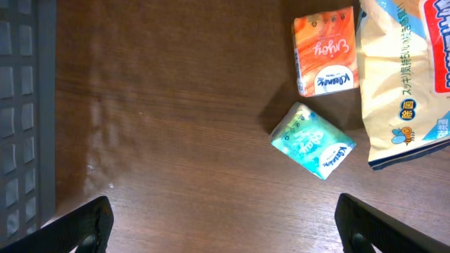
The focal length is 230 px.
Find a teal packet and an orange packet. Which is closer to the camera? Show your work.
Teal packet: at (305, 137), depth ≈ 23.5 cm
Orange packet: at (324, 30), depth ≈ 20.9 cm
Compare the depths: 20.9 < 23.5
Answer: orange packet
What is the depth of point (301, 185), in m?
0.280
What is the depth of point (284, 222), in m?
0.294
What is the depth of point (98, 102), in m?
0.273
